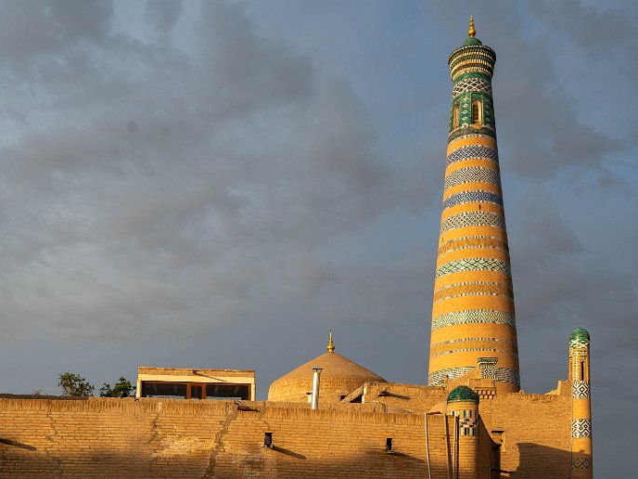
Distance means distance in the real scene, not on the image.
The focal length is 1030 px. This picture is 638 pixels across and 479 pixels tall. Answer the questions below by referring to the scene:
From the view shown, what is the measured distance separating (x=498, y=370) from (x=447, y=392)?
317 cm

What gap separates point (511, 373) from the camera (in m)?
32.1

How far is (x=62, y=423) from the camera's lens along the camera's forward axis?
17.7m

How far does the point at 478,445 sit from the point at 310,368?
12.3 metres

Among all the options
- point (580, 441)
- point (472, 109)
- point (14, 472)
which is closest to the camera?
point (14, 472)

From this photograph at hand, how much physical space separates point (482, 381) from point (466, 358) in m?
3.22

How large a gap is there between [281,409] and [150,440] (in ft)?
7.78

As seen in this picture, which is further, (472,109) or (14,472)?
(472,109)

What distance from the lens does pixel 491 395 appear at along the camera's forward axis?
28.8 meters

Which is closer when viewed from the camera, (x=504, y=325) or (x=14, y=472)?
(x=14, y=472)

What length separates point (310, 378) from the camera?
30874 millimetres

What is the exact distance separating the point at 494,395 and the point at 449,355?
3.89 m

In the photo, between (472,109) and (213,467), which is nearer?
(213,467)

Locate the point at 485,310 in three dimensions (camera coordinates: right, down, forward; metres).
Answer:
(5.27, 2.25, 32.56)

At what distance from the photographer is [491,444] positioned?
83.1ft

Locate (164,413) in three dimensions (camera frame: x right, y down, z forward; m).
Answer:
(-2.73, 3.08, 18.13)

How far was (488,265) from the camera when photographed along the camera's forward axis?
33.1 meters

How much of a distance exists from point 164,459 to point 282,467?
6.80ft

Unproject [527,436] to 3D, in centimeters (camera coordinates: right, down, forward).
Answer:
(578, 547, 2853)

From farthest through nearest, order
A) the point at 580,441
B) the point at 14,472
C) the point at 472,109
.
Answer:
1. the point at 472,109
2. the point at 580,441
3. the point at 14,472

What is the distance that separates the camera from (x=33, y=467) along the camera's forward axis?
17.5m

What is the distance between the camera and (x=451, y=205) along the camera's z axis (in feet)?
113

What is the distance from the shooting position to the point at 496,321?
32.5 metres
